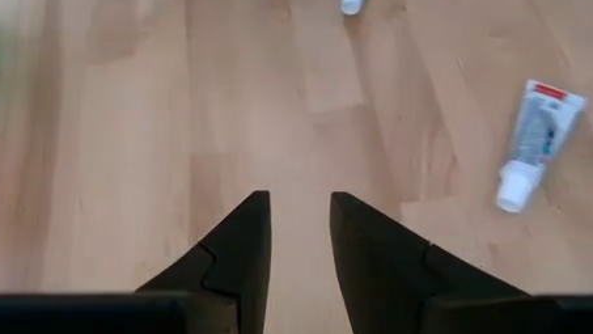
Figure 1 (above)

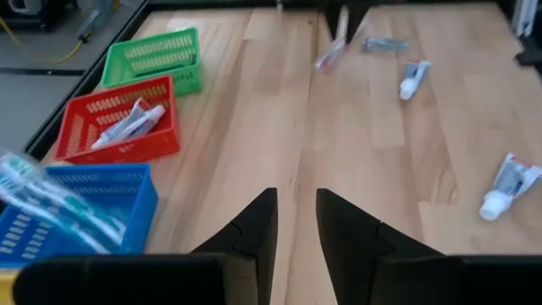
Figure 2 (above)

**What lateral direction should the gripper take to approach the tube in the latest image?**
Right.

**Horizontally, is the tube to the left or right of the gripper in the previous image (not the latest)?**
Right.

